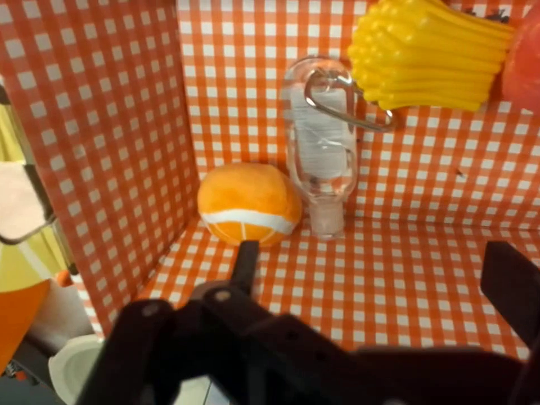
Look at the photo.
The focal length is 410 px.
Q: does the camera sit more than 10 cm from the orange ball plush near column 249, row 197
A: yes
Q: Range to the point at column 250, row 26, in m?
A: 0.202 m
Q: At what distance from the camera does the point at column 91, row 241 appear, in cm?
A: 17.5 cm
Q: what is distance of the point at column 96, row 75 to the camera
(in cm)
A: 16.7 cm
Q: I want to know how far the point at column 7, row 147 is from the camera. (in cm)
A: 14.4 cm
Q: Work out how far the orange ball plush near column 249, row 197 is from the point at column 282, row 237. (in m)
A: 0.033 m
